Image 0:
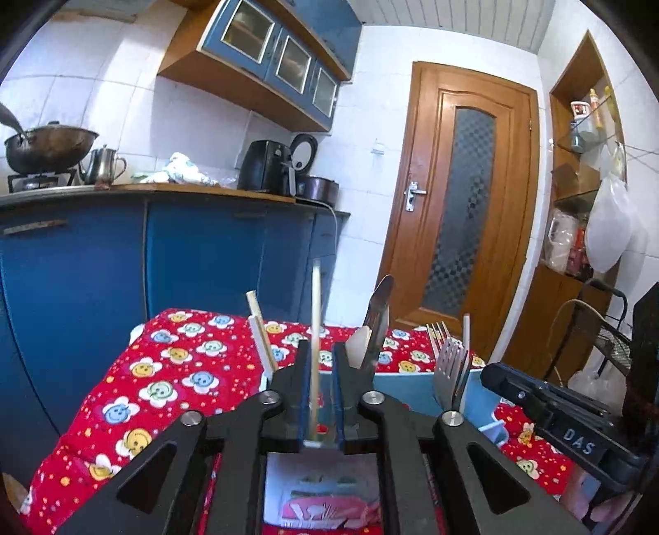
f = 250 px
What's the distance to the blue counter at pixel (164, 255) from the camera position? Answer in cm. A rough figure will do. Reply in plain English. About 54 cm from the camera.
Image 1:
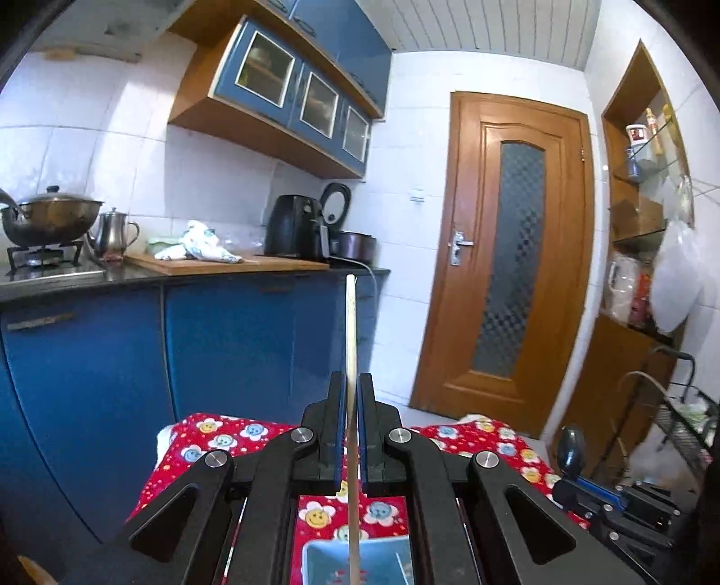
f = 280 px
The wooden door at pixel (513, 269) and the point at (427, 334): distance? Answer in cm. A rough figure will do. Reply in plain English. Around 59 cm.
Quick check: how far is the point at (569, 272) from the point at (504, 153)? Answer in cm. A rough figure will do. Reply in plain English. Somewhere around 72 cm.
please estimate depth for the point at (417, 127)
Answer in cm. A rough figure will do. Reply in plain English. The camera is 136 cm from the point at (417, 127).
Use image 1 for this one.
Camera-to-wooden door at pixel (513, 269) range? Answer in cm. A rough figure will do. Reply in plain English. 126 cm from the camera.
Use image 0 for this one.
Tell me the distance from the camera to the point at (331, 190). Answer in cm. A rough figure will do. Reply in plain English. It's roughly 141 cm from the lens.
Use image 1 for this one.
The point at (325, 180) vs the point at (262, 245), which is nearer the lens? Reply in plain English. Looks like the point at (262, 245).
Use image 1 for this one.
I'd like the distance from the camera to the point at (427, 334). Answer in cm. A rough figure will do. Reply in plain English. Approximately 149 cm.
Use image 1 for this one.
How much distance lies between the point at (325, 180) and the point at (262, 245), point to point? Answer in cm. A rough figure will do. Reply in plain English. Best guess: 70 cm.
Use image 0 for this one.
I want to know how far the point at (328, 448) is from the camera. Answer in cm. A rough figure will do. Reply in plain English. Approximately 9 cm.
